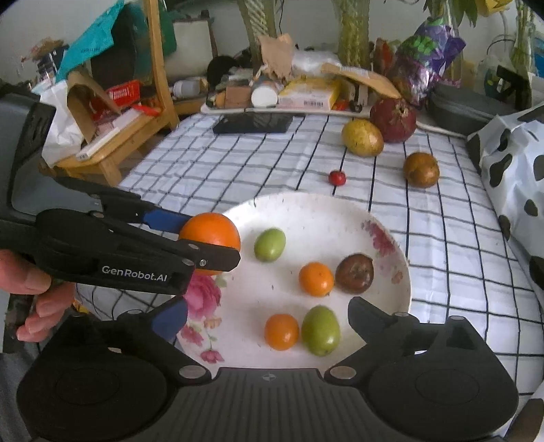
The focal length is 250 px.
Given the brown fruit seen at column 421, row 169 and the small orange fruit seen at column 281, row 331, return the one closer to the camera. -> Going with the small orange fruit.
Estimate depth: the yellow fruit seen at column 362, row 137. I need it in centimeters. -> Around 32.1 cm.
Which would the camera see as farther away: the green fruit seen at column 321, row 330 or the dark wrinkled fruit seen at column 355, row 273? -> I think the dark wrinkled fruit.
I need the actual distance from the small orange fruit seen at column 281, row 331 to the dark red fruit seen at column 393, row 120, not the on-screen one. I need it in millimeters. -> My estimate is 325 mm.
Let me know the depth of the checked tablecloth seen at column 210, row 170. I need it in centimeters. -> Estimated at 38.2 cm.
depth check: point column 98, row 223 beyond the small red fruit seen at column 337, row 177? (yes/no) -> no
